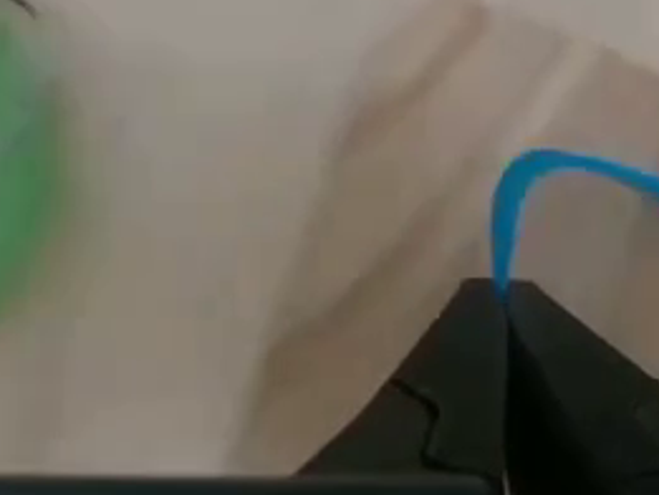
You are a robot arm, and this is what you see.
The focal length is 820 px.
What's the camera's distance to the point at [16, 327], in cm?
11.9 cm.
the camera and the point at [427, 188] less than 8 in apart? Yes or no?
Yes.
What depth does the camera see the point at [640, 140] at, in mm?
117 mm.
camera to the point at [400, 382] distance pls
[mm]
76 mm.
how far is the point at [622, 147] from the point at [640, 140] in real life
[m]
0.003 m.
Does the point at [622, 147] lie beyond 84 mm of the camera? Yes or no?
Yes.
